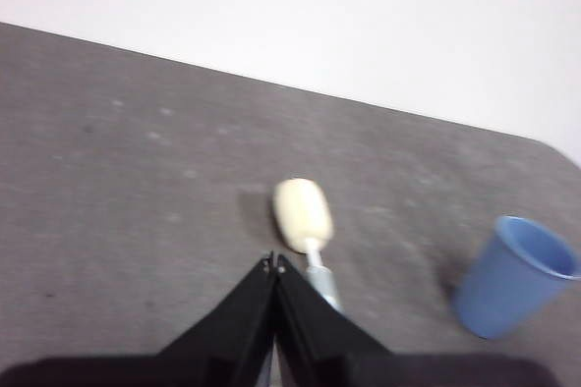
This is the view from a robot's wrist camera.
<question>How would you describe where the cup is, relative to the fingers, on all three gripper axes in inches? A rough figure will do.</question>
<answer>I'd say 9 inches right, 6 inches down and 9 inches forward.</answer>
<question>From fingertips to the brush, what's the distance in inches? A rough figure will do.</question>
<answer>Estimated at 12 inches.</answer>
